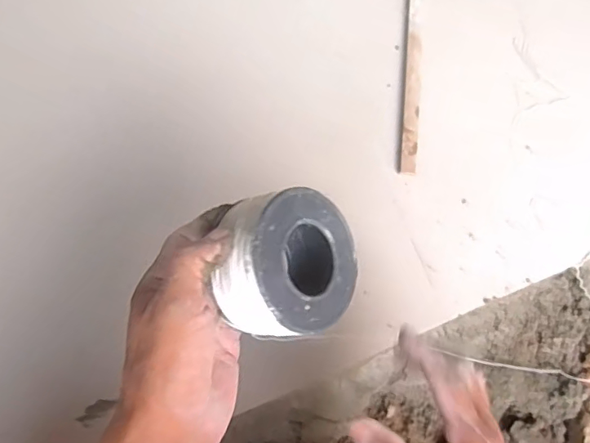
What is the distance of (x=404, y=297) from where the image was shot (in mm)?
514

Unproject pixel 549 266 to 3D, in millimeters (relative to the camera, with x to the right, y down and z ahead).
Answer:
(264, 46, 515)

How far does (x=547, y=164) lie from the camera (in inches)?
21.30

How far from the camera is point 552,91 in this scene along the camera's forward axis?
55.7cm

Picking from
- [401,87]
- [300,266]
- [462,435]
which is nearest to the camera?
[462,435]

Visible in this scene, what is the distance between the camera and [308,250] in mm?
361

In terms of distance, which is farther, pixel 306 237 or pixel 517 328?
pixel 517 328

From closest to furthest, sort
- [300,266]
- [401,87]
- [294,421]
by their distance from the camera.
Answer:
[300,266] → [294,421] → [401,87]

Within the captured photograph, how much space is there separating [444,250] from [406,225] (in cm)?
4.6

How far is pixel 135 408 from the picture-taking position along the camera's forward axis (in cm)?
25.0

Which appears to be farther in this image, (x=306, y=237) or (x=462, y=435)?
(x=306, y=237)

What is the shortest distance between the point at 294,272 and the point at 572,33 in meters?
0.457

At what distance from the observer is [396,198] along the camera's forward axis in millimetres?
536

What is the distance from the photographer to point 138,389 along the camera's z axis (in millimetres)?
251

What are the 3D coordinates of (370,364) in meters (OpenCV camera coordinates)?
(0.075, 0.142, 0.510)

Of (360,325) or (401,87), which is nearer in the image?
(360,325)

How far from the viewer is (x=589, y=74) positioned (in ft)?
1.834

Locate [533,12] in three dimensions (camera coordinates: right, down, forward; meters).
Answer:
(0.276, -0.242, 0.576)

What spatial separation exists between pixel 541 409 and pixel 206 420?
38.4 centimetres

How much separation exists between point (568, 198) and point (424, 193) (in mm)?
158

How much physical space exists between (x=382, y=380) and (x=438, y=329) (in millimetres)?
76

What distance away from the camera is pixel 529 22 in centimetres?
57.5

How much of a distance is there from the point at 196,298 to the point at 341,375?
288mm
